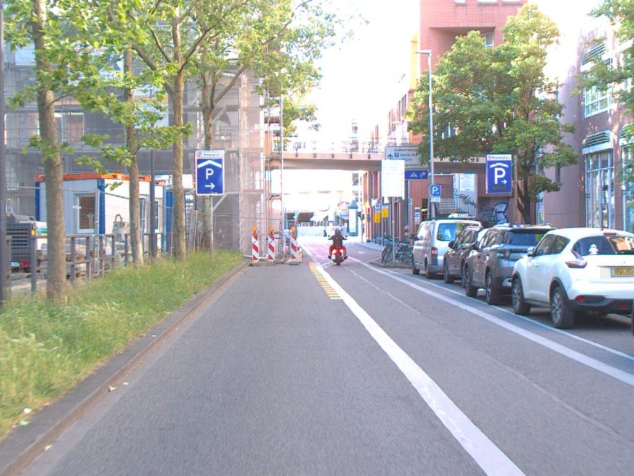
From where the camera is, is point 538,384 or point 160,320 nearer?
point 538,384

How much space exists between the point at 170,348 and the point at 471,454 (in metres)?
6.75

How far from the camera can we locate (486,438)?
7557 millimetres

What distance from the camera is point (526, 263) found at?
18.5 metres

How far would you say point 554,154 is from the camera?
41.6 metres

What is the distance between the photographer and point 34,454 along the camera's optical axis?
6507 mm

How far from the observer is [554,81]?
165ft

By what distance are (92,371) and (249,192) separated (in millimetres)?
39310

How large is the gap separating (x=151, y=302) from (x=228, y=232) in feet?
141

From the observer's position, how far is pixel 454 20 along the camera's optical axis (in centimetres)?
6702

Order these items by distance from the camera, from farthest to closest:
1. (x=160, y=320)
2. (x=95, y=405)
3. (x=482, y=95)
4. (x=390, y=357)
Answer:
(x=482, y=95)
(x=160, y=320)
(x=390, y=357)
(x=95, y=405)

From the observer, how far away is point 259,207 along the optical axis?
49.5 metres

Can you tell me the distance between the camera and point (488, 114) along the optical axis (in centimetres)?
4171

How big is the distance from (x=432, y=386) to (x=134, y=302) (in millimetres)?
6384

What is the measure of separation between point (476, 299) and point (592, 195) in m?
23.1

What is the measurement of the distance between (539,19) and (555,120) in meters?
4.28

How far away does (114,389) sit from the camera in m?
9.41

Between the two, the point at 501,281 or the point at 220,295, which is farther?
the point at 220,295

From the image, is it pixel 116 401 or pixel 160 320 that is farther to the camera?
pixel 160 320

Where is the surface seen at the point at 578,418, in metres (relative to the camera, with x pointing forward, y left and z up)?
(8.39, -2.19, -1.44)

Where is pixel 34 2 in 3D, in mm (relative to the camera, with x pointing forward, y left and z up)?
(13482, 3867, 3065)

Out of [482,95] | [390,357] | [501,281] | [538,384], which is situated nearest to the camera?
[538,384]

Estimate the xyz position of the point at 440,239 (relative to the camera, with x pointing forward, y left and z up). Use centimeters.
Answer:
(3223, -400, -5)
